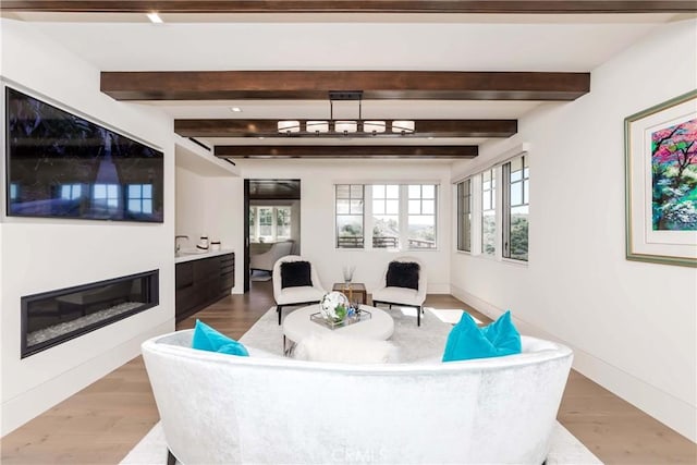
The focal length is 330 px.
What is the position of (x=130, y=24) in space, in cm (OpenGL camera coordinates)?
(-146, 139, -217)

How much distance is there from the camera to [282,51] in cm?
251

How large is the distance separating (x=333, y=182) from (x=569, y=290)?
14.3 ft

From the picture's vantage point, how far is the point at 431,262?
6.47 m

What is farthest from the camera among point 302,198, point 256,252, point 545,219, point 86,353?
point 256,252

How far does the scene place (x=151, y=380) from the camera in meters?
1.55

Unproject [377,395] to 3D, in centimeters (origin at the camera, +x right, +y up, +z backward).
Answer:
(11, -62, -124)

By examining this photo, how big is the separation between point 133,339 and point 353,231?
13.6ft

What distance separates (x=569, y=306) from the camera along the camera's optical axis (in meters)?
3.10

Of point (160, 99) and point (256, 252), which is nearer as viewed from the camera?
point (160, 99)

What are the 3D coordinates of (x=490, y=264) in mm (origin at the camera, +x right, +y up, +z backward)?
(2081, -462, -4758)

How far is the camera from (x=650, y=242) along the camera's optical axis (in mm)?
2260

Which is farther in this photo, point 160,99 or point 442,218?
point 442,218

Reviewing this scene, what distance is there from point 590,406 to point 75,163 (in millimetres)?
4303

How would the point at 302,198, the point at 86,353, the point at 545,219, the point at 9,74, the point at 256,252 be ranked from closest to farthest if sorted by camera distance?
the point at 9,74 < the point at 86,353 < the point at 545,219 < the point at 302,198 < the point at 256,252

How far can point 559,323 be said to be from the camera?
10.6ft

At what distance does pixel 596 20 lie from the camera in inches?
83.2

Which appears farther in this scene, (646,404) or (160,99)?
(160,99)

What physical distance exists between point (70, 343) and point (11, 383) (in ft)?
1.50

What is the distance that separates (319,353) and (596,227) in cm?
266

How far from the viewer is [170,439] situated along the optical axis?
5.32ft

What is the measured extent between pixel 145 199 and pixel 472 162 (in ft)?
15.6

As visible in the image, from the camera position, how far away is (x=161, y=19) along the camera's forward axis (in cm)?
203
